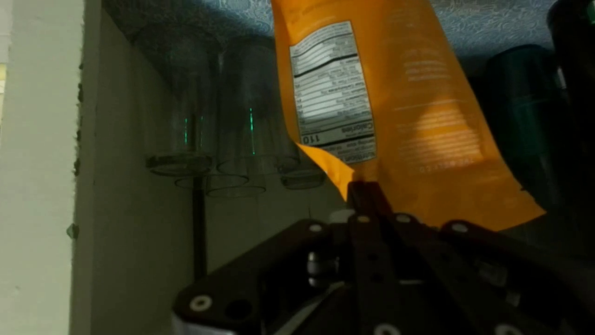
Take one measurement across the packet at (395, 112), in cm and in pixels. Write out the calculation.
Real span ≈ 9.8 cm
Edges: (312, 158), (464, 75)
Span in pixels = √((464 − 312)² + (158 − 75)²) = 173 px
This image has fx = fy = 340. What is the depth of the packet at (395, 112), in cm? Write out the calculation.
Distance from the camera = focal length × real span / span in pixels = 340 × 9.8 / 173 = 19.3 cm
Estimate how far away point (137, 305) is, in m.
0.279
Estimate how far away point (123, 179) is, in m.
0.275
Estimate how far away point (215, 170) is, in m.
0.351
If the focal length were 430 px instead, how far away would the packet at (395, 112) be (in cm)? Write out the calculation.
Distance from the camera = focal length × real span / span in pixels = 430 × 9.8 / 173 = 24.4 cm
